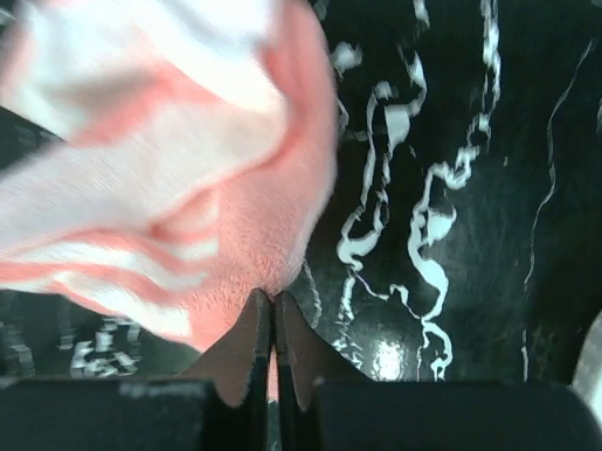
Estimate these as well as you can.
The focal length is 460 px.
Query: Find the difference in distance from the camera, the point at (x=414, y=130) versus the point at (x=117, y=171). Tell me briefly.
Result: 5.7 cm behind.
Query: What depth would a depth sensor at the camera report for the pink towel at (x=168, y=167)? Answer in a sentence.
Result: It's roughly 20.1 cm from the lens.
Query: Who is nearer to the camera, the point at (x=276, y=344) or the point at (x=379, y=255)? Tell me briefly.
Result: Should be the point at (x=276, y=344).
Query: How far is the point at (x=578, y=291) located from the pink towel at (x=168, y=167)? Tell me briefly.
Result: Approximately 22.2 cm.
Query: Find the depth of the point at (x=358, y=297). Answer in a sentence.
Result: It's roughly 27.6 cm from the lens.
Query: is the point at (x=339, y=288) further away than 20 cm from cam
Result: yes
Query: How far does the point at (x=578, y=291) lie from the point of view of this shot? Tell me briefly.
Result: Depth: 25.1 cm.
